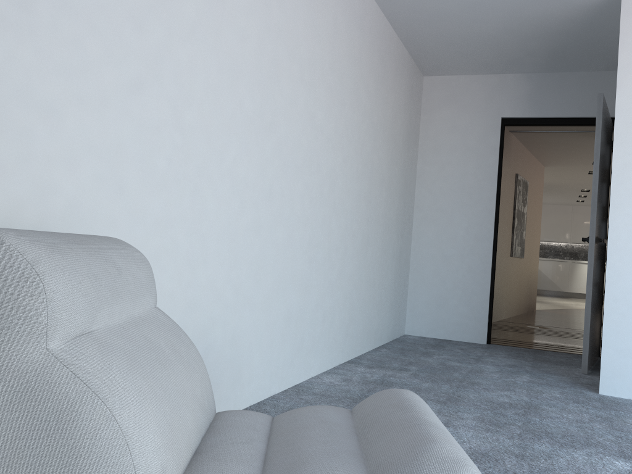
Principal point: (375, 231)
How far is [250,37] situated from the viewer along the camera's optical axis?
2.30 m

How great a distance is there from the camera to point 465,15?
3914 millimetres

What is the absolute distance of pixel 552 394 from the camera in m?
3.18

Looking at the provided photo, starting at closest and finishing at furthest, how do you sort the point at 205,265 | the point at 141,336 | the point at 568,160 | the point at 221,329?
the point at 141,336
the point at 205,265
the point at 221,329
the point at 568,160

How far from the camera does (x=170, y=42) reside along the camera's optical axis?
1.83 m

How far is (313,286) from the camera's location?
3.08 m

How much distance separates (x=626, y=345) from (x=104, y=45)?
3.06 m

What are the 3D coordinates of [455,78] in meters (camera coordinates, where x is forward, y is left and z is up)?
(5.18, -0.76, 1.46)

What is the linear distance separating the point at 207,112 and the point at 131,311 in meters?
1.13

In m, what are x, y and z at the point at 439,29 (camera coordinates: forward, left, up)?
(4.18, -0.49, 1.56)

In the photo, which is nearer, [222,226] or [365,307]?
[222,226]

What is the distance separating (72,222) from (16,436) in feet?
2.81

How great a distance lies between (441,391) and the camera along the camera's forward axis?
9.94ft

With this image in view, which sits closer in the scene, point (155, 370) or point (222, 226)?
point (155, 370)

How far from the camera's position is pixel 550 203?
1487 cm

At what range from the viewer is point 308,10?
282 cm

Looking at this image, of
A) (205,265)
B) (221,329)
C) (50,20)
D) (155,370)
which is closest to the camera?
(155,370)

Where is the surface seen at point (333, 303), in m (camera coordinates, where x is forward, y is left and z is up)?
(3.38, 0.26, -0.45)

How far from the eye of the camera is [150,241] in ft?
5.90

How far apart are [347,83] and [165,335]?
2.52 meters

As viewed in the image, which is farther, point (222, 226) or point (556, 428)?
point (556, 428)

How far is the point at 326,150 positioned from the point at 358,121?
1.88 feet

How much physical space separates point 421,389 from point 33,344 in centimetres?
249
